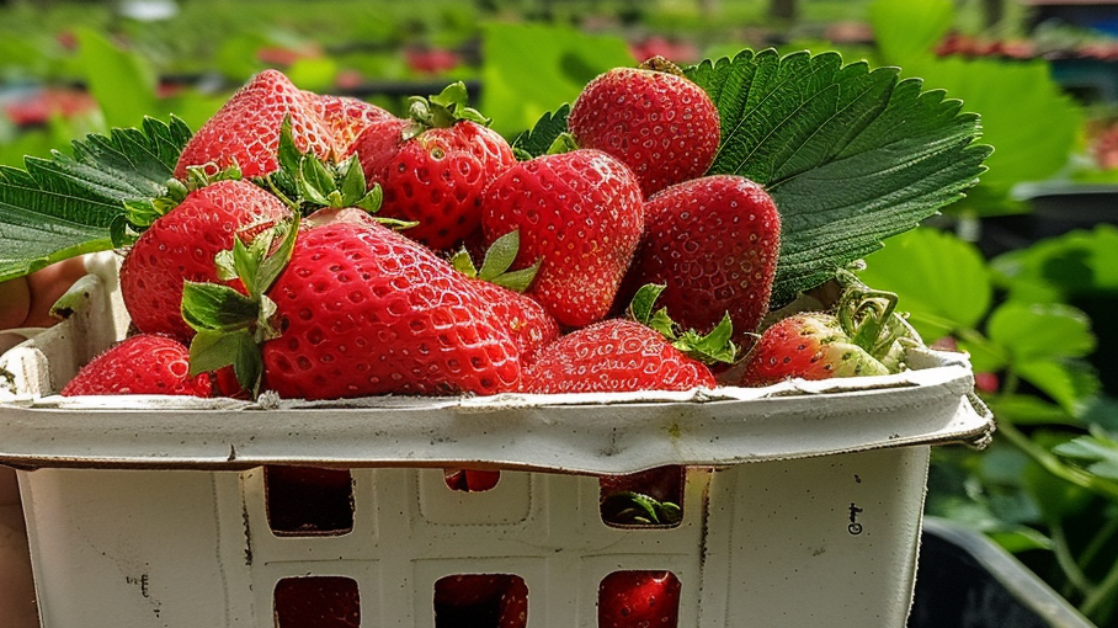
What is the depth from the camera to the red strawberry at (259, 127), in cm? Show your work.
Edges: (174, 171), (332, 133)
Actual size parallel to the image plane ≈ 3.6 cm
Size in pixels = √((332 − 174)² + (171 − 133)²) = 163 px
Focal length ≈ 1200 px
Depth = focal length × actual size / size in pixels = 1200 × 3.6 / 163 = 26.5 cm
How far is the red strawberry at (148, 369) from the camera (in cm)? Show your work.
Edges: (62, 389), (215, 390)
Actual size parallel to the image plane ≈ 2.7 cm
Size in pixels = √((215 − 62)² + (390 − 389)²) = 153 px
Depth = focal length × actual size / size in pixels = 1200 × 2.7 / 153 = 21.2 cm
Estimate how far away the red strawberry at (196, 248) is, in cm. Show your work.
Edges: (252, 182), (137, 328)
Actual size parallel to the image plane ≈ 3.5 cm
Size in pixels = √((252 − 137)² + (328 − 182)²) = 186 px
Depth = focal length × actual size / size in pixels = 1200 × 3.5 / 186 = 22.6 cm
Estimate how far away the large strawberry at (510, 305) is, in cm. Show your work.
Edges: (463, 245), (540, 348)
Actual size parallel to the image plane ≈ 2.4 cm
Size in pixels = √((540 − 463)² + (348 − 245)²) = 129 px
Depth = focal length × actual size / size in pixels = 1200 × 2.4 / 129 = 22.3 cm
